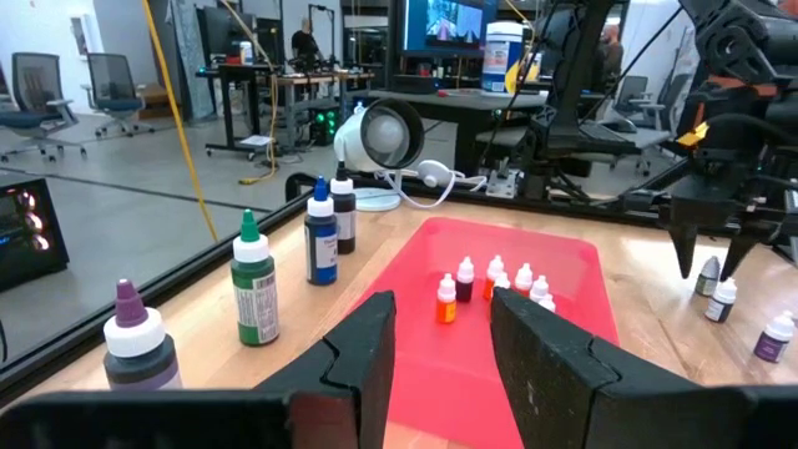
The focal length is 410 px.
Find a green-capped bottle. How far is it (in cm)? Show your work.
Pixel: (253, 261)
Edge pixels: (233, 279), (274, 275)
Apparent size = √((274 − 233)² + (279 − 275)²) = 41 px
Actual size ≈ 3.2 cm
Depth = focal length × actual size ÷ apparent size = 410 × 3.2 ÷ 41 = 32.0 cm
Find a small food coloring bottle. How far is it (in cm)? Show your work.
Pixel: (447, 304)
Edge pixels: (446, 273), (446, 323)
Apparent size = 323 − 273 = 50 px
Actual size ≈ 4.7 cm
Depth = focal length × actual size ÷ apparent size = 410 × 4.7 ÷ 50 = 38.5 cm
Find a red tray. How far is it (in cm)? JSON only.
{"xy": [450, 404], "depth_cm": 26.3}
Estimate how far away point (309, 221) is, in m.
0.421
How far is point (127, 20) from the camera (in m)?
4.170
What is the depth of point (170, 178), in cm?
337.4
